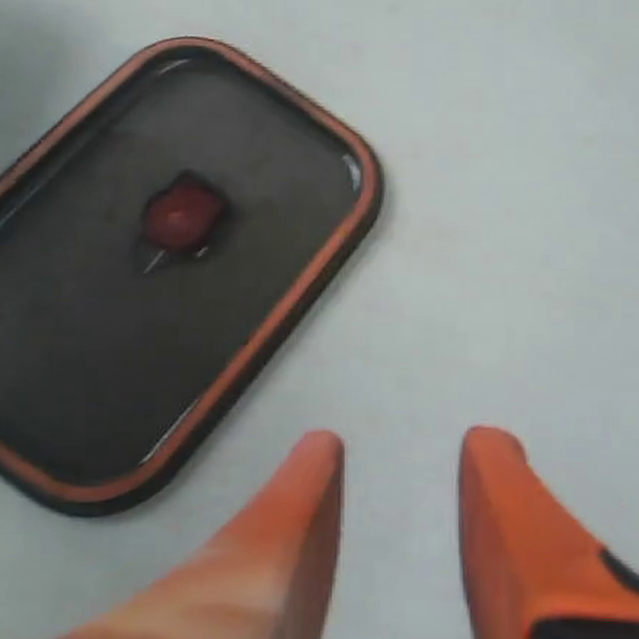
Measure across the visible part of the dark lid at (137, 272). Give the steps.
Physical size ≈ 15.5 cm
Edge pixels: (9, 169), (260, 370)
Size in the image = sqrt((260 - 9)^2 + (370 - 169)^2) = 322 px
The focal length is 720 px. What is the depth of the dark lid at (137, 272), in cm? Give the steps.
Depth = focal length * physical size / size in the image = 720 * 15.5 / 322 = 34.7 cm
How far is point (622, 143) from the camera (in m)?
0.409
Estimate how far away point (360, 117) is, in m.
0.391
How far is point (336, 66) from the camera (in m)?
0.400
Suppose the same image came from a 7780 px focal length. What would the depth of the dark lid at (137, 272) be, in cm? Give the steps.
Depth = focal length * physical size / size in the image = 7780 * 15.5 / 322 = 374.5 cm
